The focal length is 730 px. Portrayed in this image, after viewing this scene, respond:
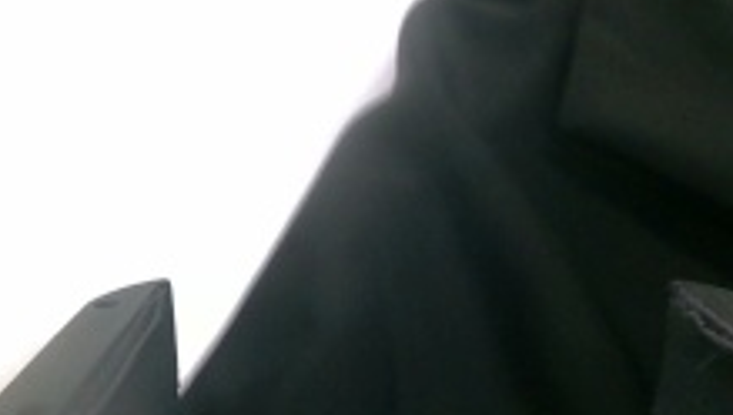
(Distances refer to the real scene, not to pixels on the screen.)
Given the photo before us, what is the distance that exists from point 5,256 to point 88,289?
0.021m

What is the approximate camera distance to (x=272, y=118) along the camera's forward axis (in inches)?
6.80

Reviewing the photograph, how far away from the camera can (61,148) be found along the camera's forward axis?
0.166 meters

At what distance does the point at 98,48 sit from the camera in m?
0.186

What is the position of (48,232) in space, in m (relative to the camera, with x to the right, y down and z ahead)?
(-0.067, 0.005, 0.152)

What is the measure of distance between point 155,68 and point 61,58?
24mm

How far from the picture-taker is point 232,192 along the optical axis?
0.159 meters

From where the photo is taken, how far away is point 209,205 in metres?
0.157

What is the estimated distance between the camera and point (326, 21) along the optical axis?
0.633ft

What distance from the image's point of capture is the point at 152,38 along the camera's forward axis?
18.8cm

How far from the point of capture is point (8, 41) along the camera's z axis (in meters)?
0.187

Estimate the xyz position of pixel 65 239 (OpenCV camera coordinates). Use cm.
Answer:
(-6.3, 0.7, 15.1)

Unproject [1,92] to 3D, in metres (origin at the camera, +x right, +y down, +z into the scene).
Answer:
(-0.088, -0.028, 0.177)

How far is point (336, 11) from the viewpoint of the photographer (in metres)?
0.195

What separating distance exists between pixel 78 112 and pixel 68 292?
51mm

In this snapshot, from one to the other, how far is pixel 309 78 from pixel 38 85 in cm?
6.6
